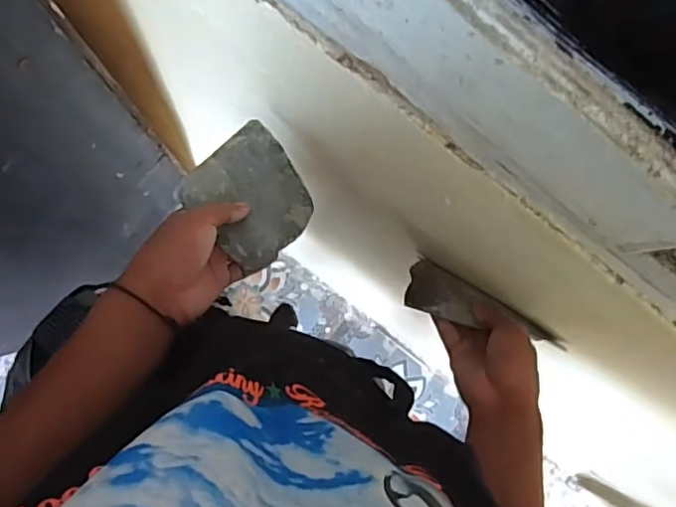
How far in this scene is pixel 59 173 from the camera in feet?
2.126

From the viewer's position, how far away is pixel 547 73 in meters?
0.231

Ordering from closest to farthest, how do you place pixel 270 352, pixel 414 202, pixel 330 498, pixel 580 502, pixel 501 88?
pixel 501 88, pixel 330 498, pixel 270 352, pixel 414 202, pixel 580 502

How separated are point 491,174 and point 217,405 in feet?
0.669

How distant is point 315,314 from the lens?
137.4 cm

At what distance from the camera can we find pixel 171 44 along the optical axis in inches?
21.67

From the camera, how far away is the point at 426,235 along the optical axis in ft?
1.773

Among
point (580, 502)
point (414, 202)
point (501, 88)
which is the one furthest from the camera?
point (580, 502)

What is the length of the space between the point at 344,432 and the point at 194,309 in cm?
15.0

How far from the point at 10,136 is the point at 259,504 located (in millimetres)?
429

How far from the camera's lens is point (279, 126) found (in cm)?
54.4

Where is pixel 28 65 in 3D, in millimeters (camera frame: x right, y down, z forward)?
(-244, -148, 458)

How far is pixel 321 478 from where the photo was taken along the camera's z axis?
29.3cm

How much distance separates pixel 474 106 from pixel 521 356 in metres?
0.282

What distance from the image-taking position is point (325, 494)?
281mm

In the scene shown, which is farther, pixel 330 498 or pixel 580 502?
pixel 580 502

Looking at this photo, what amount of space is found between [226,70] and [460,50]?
0.984 ft

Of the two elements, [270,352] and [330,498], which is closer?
[330,498]

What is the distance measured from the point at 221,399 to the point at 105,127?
0.480 metres

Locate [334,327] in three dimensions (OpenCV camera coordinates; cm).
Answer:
(-0.8, 17.6, 138.2)

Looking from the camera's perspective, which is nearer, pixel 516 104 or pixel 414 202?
pixel 516 104

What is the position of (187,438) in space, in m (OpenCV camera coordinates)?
(-0.068, 0.084, 0.265)

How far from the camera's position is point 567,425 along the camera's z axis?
137.8 centimetres
